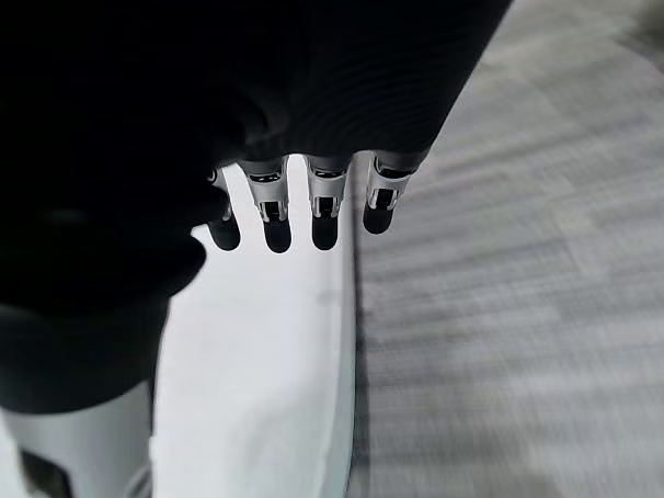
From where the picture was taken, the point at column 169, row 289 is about 61 millimetres away.
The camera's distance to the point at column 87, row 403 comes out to 69 millimetres.
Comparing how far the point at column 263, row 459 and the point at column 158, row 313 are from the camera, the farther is the point at column 263, row 459.
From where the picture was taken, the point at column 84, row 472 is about 74 millimetres away.
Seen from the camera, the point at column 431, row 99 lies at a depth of 75 millimetres.
